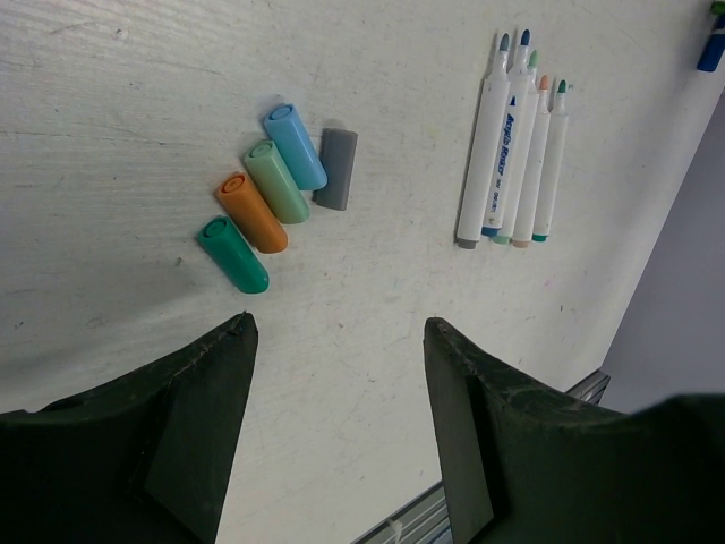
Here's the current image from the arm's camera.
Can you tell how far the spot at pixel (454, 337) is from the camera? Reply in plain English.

The range from the camera to the spot at pixel (454, 337) is 11.9 centimetres.

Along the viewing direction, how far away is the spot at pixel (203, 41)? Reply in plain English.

Seen from the camera, the spot at pixel (203, 41) lies at a depth of 13.0 centimetres.

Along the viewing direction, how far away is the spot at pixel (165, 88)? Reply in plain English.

The spot at pixel (165, 88) is at a depth of 12.9 centimetres.

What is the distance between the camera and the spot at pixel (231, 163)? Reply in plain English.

Measured from the camera, the spot at pixel (231, 163) is 15.1 centimetres away.

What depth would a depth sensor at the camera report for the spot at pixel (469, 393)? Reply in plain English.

The distance from the camera to the spot at pixel (469, 393) is 8.8 centimetres.

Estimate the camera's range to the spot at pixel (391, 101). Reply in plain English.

The photo places the spot at pixel (391, 101) at a depth of 18.9 centimetres.

